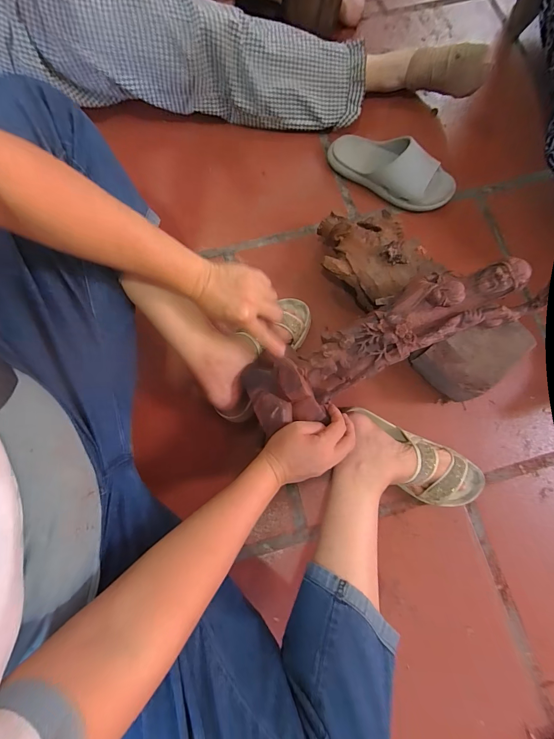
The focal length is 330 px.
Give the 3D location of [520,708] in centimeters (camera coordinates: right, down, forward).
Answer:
(33.2, 45.9, 44.6)

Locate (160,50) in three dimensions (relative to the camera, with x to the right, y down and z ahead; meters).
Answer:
(-0.197, -0.543, 0.561)

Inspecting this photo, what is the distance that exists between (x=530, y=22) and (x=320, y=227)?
26.58 inches

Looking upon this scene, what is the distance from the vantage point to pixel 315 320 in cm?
60.4

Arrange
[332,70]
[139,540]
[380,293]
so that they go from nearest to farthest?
[139,540]
[380,293]
[332,70]

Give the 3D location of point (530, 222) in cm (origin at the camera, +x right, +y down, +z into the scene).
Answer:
(51.1, -29.7, 65.0)

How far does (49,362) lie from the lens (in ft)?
1.163

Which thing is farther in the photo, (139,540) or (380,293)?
(380,293)

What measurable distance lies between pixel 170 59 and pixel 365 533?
80.5 cm

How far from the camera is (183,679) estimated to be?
296mm

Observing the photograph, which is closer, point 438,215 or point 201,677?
point 201,677

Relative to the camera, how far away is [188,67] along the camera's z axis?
580mm

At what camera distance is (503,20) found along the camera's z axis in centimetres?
77.0

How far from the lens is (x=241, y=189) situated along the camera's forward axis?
2.165ft

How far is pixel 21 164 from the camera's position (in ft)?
0.830

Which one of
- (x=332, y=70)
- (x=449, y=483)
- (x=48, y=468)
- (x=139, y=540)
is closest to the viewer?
(x=48, y=468)

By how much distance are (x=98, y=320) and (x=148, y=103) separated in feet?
1.749

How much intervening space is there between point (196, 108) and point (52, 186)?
524 millimetres

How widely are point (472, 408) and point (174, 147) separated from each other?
2.454ft

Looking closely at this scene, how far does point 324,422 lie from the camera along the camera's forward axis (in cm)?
43.6

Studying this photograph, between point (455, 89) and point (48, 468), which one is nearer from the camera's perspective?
point (48, 468)

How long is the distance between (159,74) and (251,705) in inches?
35.02

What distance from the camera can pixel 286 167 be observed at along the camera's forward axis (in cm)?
66.4
